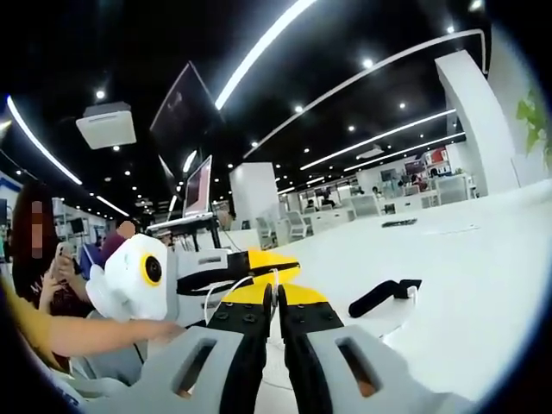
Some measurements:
Question: How far is the strap at <385, 296> from where the picture was taken?
Answer: 0.16 m

Question: Depth of pixel <191, 141> minus depth of pixel <404, 296>?
Answer: 0.62 m

Question: Does the gap between the lens and pixel <389, 329> exceed 0.3 m? Yes or no?
Answer: no

Question: For this image, is pixel <296, 103> less than 2 m away from the camera? Yes or no?
Answer: no

Question: What distance is pixel <270, 190> from the camera at?
Answer: 4.89 m

